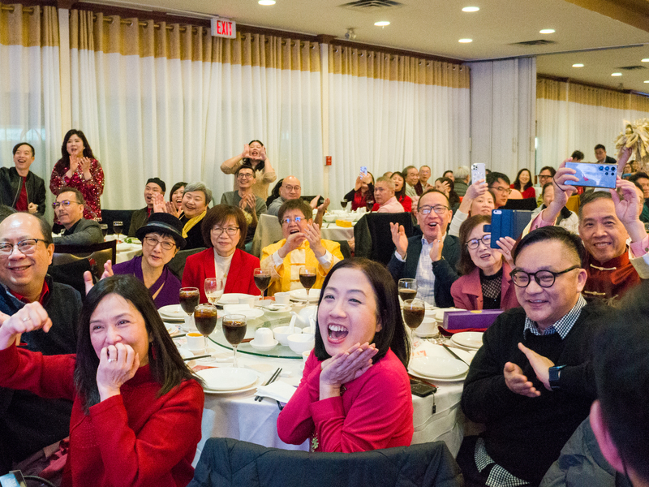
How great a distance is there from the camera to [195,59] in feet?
23.2

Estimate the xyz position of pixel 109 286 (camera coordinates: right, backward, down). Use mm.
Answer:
(-561, -1545, 111)

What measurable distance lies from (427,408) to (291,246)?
1.72m

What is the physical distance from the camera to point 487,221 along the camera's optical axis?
2.71 meters

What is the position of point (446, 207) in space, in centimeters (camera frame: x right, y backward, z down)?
(71, -347, -21)

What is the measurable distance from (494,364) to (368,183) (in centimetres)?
564

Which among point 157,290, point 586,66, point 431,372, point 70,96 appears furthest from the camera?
point 586,66

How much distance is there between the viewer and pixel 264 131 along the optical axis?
7.74 metres

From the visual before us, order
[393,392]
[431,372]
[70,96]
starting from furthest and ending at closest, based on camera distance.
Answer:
1. [70,96]
2. [431,372]
3. [393,392]

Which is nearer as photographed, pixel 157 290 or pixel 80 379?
pixel 80 379

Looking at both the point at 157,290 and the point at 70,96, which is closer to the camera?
the point at 157,290

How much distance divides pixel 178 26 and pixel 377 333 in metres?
6.14

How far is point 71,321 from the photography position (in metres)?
2.14

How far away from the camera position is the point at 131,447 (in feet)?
4.52

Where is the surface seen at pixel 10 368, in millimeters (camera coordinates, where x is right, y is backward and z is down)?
(-871, -1638, 347)

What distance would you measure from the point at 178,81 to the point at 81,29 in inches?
46.1

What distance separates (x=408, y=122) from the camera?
374 inches

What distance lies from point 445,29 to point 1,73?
17.1ft

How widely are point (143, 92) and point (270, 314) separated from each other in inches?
195

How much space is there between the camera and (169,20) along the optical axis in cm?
678

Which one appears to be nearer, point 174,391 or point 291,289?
point 174,391

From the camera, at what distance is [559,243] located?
1770 millimetres

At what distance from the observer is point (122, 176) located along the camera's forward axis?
6.67 m
